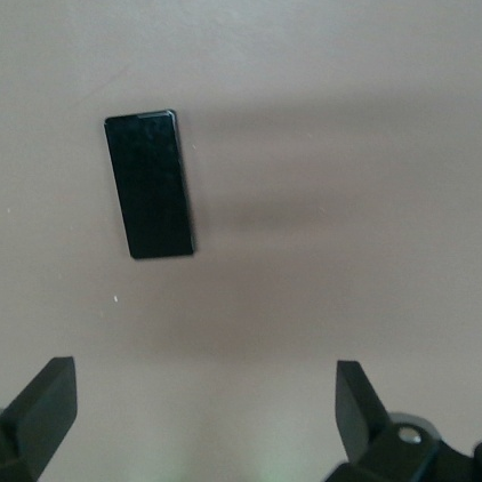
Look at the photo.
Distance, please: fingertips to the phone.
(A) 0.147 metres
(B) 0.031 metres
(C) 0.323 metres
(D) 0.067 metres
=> (C) 0.323 metres
